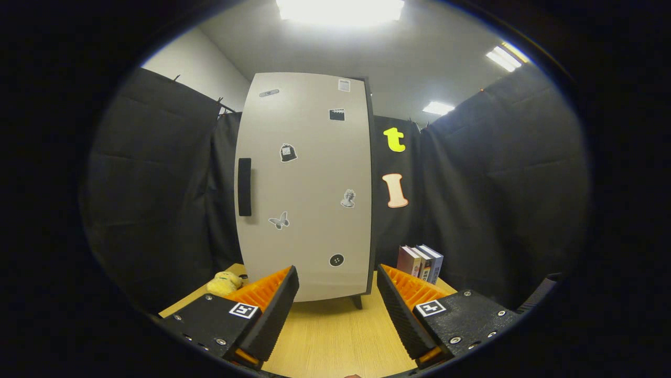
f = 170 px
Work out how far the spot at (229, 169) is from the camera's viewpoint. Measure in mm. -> 1096 mm.
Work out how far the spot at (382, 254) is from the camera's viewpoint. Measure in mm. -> 1145 mm.
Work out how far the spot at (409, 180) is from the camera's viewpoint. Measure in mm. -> 1249 mm.
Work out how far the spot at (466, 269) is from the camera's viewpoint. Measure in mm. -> 709 mm.
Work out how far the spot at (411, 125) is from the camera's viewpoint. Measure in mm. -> 1313 mm.
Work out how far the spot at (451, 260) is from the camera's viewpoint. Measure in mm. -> 822 mm.
